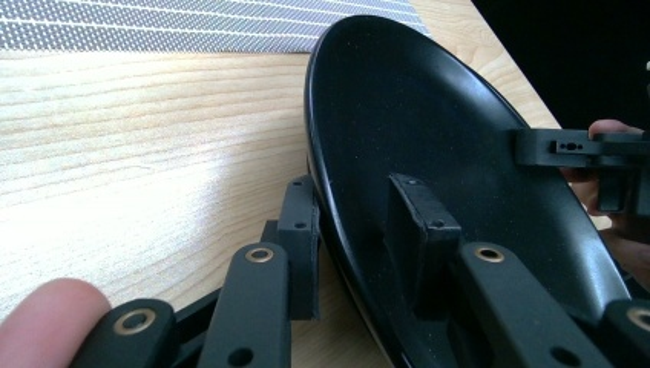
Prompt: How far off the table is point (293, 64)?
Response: 0.0 cm

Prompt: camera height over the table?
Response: 12.4 cm

